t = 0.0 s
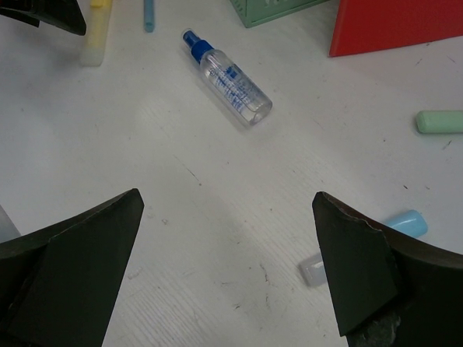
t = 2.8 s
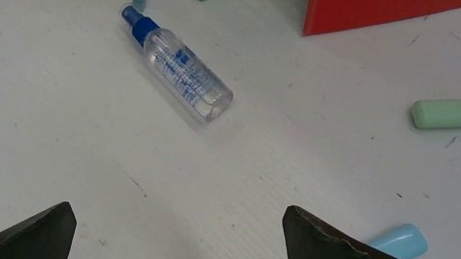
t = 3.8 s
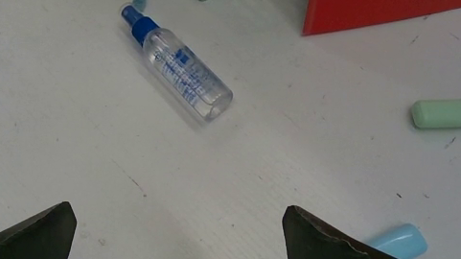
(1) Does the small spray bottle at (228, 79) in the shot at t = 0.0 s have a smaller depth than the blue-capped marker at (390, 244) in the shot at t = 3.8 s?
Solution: No.
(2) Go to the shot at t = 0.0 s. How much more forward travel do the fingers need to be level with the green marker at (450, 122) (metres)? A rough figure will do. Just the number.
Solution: 0.14
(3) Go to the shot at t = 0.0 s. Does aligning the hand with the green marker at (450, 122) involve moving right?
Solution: Yes.
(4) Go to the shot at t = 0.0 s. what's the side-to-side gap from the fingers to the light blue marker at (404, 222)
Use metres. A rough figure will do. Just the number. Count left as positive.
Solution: -0.15
